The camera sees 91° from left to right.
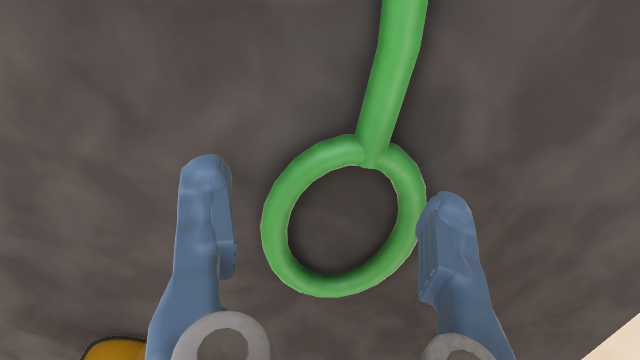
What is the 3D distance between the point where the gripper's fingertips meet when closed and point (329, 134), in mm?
52

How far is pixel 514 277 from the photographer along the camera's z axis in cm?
23.1

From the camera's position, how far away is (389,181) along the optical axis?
18.2cm

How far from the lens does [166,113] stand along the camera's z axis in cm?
15.7

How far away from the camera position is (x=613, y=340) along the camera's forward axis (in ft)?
4.601

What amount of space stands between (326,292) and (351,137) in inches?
4.45

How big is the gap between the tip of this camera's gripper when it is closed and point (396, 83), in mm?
56

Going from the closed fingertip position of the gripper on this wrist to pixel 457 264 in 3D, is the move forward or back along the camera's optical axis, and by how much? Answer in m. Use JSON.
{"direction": "back", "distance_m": 0.031}

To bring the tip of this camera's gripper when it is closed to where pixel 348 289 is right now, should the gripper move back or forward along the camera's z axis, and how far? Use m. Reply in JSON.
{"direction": "forward", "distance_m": 0.088}

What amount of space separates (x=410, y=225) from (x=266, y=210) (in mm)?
81

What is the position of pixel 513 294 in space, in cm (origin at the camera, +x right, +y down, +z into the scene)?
(14.8, 8.8, 24.2)

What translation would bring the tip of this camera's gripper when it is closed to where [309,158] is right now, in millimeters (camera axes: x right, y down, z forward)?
(-9, -17, 33)

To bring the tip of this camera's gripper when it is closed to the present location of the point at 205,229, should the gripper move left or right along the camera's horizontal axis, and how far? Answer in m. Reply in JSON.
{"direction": "left", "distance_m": 0.034}

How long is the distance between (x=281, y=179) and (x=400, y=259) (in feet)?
0.296

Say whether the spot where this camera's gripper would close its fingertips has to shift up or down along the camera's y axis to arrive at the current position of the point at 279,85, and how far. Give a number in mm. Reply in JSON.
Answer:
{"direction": "up", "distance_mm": 51}

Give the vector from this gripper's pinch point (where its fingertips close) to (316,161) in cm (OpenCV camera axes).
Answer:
(-0.5, -1.5, 3.2)

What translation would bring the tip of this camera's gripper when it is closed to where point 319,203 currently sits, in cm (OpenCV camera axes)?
(-0.4, 0.8, 6.7)

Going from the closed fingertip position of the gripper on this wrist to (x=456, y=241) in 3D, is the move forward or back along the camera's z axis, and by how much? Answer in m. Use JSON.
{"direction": "back", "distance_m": 0.021}

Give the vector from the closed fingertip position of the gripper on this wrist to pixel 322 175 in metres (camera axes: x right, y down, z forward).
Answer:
(-0.002, -0.009, 0.039)

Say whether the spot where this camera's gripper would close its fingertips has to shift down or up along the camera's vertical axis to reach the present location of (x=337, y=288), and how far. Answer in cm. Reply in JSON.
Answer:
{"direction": "down", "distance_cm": 6.7}
